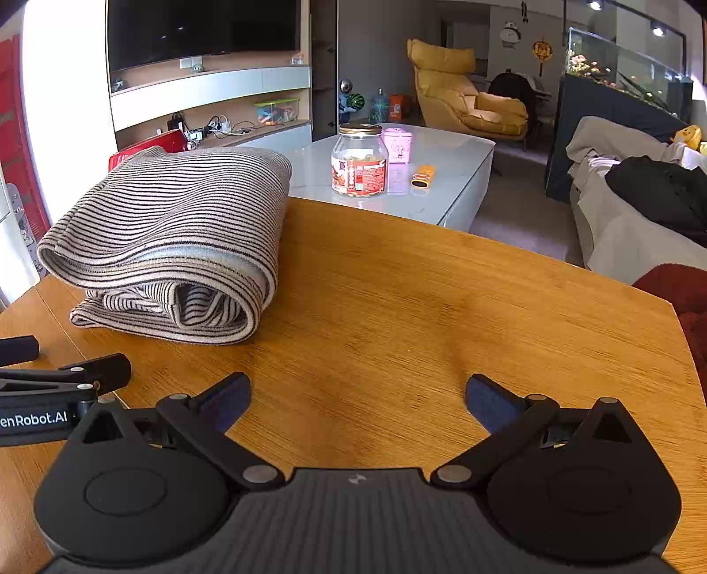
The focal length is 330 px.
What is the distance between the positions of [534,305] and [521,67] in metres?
6.010

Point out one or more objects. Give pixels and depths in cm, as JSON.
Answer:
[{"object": "garment", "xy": [177, 239], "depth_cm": 15.5}, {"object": "yellow armchair", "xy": [464, 102], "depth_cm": 181.4}, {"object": "white coffee table", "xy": [446, 177], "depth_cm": 78.9}]

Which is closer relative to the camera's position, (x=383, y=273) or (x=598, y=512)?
(x=598, y=512)

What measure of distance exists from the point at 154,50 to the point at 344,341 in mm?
2127

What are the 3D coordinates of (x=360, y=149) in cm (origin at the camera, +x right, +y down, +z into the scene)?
(0.6, -29.7, 60.4)

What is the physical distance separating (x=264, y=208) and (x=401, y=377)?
0.431ft

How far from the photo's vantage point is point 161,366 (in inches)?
6.46

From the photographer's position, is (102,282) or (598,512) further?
(102,282)

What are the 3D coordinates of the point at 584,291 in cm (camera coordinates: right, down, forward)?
(18.3, -0.7, 22.1)

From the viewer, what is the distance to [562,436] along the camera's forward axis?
76 millimetres

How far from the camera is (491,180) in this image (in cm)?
209.0

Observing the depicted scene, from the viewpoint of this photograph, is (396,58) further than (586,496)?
Yes

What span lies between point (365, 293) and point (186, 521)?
185mm

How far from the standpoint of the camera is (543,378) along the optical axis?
0.523ft

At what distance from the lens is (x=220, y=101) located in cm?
184.7

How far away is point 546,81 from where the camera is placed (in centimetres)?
385.1

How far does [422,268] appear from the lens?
0.240 meters

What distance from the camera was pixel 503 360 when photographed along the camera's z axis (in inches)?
6.73
